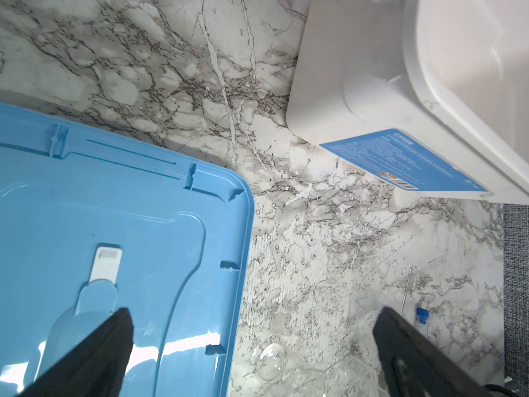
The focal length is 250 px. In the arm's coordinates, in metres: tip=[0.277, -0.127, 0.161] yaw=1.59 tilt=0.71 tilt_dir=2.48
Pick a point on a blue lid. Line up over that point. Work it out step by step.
Blue lid: at (37, 206)
Spot straight below the gripper: (172, 251)
Error right in the picture ≈ -0.098 m
Error up in the picture ≈ 0.041 m
Picture right, in the arm's axes = (cos(yaw), sin(yaw)) = (cos(1.59), sin(1.59)) = (-0.019, 1.000)
Picture up, in the arm's axes = (-sin(yaw), cos(yaw)) = (-1.000, -0.019)
Move = error right × picture right + error up × picture up = -0.098 × (-0.019, 1.000) + 0.041 × (-1.000, -0.019) = (-0.039, -0.099) m
Goal = tip + move = (0.277, -0.127) + (-0.039, -0.099) = (0.238, -0.226) m
Length of the move = √((-0.039)² + (-0.099)²) = 0.106 m
Lined up before moving (within 0.02 m)? 0.106 ≥ 0.02, so no
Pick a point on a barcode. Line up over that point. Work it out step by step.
Barcode: at (398, 182)
Spot straight below the gripper: (172, 251)
Error right in the picture ≈ 0.300 m
Error up in the picture ≈ 0.066 m
Picture right, in the arm's axes = (cos(yaw), sin(yaw)) = (cos(1.59), sin(1.59)) = (-0.019, 1.000)
Picture up, in the arm's axes = (-sin(yaw), cos(yaw)) = (-1.000, -0.019)
Move = error right × picture right + error up × picture up = 0.300 × (-0.019, 1.000) + 0.066 × (-1.000, -0.019) = (-0.072, 0.299) m
Goal = tip + move = (0.277, -0.127) + (-0.072, 0.299) = (0.205, 0.172) m
Length of the move = √((-0.072)² + 0.299²) = 0.308 m
Lined up before moving (within 0.02 m)? 0.308 ≥ 0.02, so no
